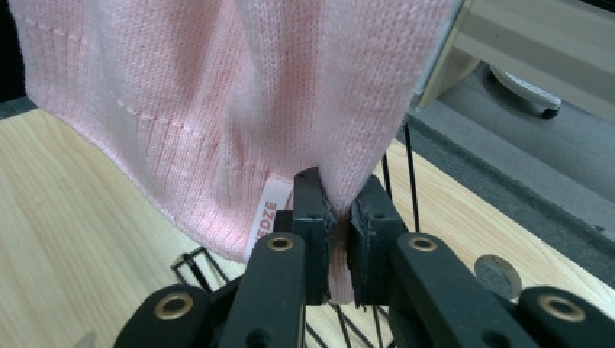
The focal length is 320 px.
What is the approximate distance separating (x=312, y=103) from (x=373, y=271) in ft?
0.167

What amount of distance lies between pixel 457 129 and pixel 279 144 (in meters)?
1.454

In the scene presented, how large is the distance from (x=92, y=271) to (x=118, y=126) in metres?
0.217

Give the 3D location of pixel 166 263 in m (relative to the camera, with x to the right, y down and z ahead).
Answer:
(-0.139, 0.088, 0.309)

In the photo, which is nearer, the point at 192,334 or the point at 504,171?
the point at 192,334

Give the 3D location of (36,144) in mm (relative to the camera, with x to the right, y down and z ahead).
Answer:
(-335, -37, 388)

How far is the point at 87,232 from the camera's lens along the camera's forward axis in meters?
0.322

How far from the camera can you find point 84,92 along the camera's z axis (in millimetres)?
153

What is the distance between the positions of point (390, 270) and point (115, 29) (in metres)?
0.116

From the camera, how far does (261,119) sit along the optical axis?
106 mm

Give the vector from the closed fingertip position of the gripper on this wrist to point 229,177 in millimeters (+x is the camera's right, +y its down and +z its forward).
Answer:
(-42, -5, 24)

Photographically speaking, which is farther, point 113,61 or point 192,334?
point 113,61

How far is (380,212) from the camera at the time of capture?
0.080 meters

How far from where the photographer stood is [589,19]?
3.007 feet

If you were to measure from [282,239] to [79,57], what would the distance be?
136 millimetres

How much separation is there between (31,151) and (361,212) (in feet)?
1.511

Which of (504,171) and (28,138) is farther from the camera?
(504,171)

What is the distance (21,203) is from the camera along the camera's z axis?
1.100ft

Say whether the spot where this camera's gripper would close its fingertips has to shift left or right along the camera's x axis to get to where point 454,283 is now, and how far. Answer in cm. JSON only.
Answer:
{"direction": "right", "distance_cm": 1.8}

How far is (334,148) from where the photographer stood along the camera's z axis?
8.8 cm

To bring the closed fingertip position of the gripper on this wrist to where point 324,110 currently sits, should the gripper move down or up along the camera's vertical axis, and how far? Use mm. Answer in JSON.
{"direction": "up", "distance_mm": 24}

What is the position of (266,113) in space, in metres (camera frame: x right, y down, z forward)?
(-0.013, -0.019, 0.101)

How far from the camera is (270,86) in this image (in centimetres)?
9.2

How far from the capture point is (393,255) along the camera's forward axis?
0.239ft

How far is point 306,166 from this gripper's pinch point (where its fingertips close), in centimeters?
1.4

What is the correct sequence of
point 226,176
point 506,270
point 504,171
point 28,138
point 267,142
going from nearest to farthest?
1. point 267,142
2. point 226,176
3. point 506,270
4. point 28,138
5. point 504,171

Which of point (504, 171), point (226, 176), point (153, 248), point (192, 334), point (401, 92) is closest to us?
point (192, 334)
